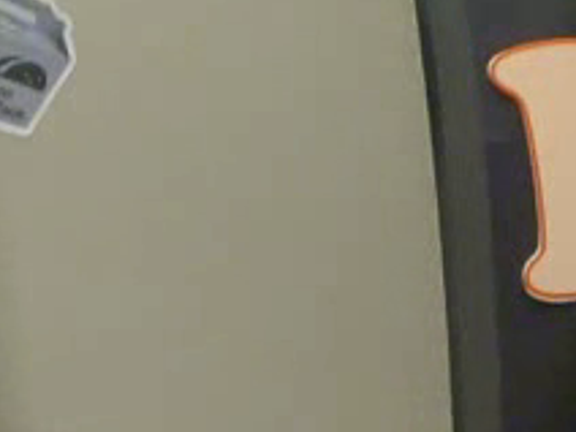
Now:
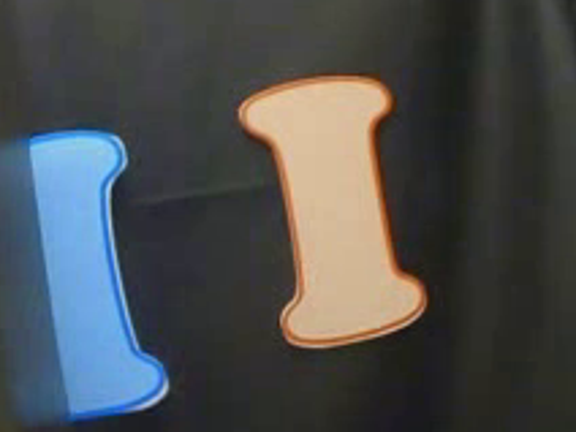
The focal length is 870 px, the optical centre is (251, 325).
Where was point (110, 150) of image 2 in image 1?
hidden
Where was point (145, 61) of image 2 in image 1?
hidden
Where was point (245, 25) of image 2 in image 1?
out of view
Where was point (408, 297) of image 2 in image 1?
out of view
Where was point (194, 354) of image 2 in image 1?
hidden
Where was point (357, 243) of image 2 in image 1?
out of view
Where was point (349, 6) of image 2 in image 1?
out of view
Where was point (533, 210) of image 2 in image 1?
out of view
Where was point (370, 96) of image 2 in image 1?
out of view
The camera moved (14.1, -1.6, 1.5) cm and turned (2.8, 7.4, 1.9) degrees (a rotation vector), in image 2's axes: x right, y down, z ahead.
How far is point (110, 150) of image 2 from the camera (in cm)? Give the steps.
Same point in image 1: hidden, so can't triangulate
Depth ≈ 75.7 cm
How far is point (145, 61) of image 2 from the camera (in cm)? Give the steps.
Same point in image 1: hidden, so can't triangulate
Depth ≈ 81.8 cm
